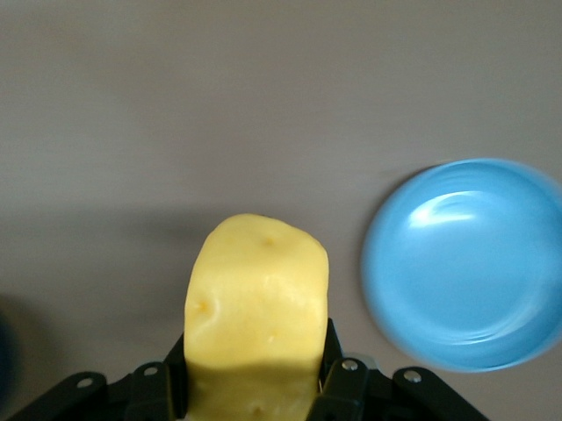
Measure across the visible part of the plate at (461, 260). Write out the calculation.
Real size ~ 19.3 cm
Edge pixels: (461, 160), (461, 370)
Apparent size = 370 - 160 = 210 px
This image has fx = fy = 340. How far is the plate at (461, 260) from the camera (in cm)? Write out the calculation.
Distance = focal length * real size / apparent size = 340 * 19.3 / 210 = 31.2 cm
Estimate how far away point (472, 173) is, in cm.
30.9
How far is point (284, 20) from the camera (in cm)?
32.6
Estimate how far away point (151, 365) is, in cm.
11.5
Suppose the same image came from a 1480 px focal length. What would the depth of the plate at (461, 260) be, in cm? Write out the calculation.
Distance = focal length * real size / apparent size = 1480 * 19.3 / 210 = 136.0 cm
